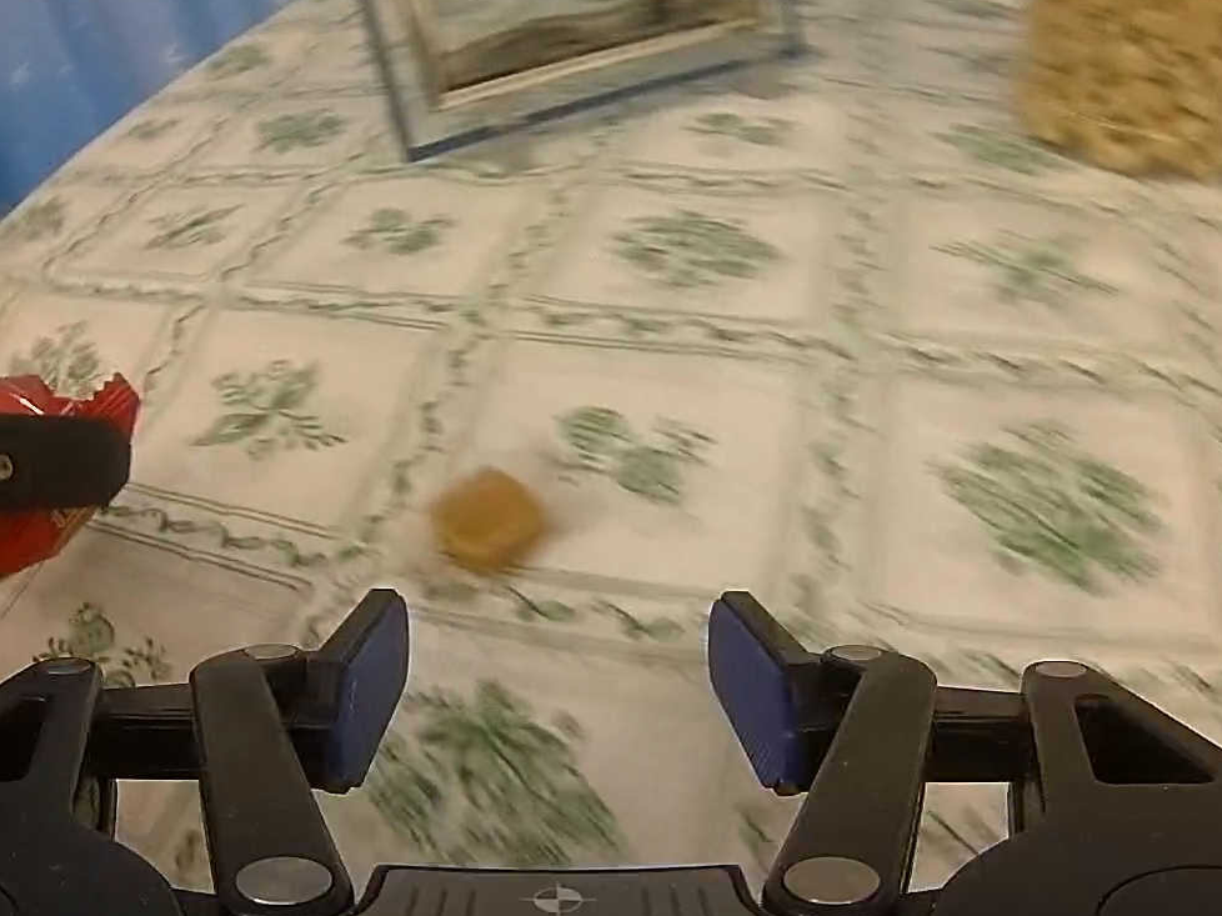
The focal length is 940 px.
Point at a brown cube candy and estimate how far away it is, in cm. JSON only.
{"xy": [485, 517], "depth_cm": 19.8}
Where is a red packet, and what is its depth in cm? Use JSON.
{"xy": [13, 540], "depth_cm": 15.8}
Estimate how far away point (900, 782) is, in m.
0.069
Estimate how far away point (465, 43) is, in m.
0.320
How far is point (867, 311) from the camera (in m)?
0.239
